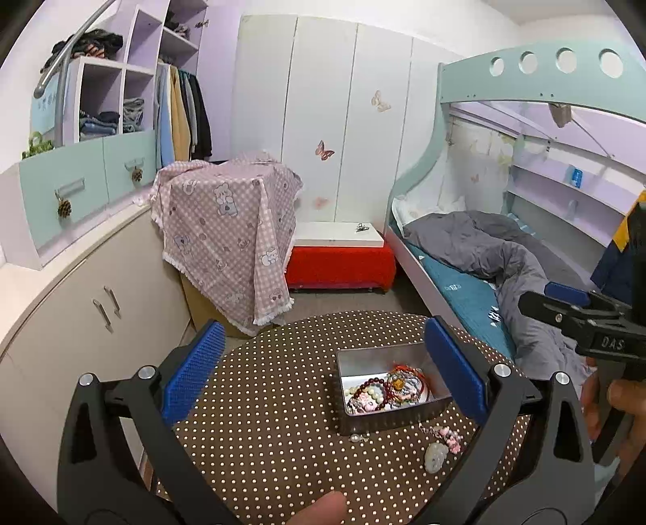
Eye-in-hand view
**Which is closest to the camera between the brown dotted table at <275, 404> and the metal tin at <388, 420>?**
metal tin

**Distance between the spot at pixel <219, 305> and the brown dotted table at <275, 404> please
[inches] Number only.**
34.4

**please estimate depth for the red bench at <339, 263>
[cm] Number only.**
150.5

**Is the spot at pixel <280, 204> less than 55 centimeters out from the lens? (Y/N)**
N

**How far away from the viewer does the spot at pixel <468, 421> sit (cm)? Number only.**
24.1

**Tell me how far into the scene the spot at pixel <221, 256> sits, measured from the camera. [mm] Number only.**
967

